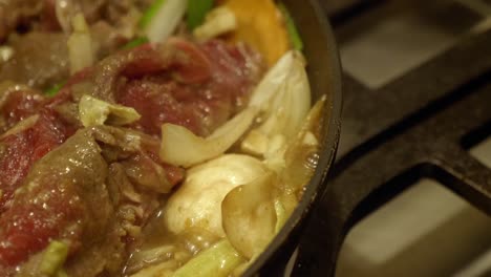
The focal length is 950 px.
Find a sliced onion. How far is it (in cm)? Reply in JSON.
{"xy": [280, 103], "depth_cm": 42.8}
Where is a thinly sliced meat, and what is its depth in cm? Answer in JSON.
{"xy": [191, 87], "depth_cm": 43.7}
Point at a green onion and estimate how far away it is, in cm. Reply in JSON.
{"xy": [292, 28], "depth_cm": 45.4}
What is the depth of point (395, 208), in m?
0.48
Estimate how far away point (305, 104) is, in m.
0.42
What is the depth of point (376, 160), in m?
0.44
